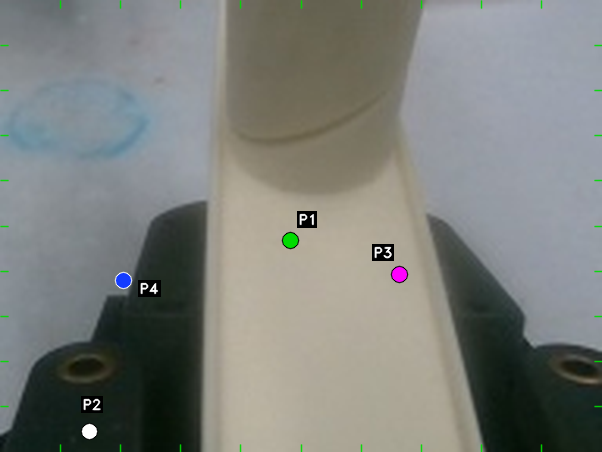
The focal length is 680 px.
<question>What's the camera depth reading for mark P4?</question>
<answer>about 18.8cm</answer>
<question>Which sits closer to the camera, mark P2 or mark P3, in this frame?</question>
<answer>mark P2</answer>
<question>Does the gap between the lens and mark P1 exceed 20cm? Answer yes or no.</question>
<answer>no</answer>
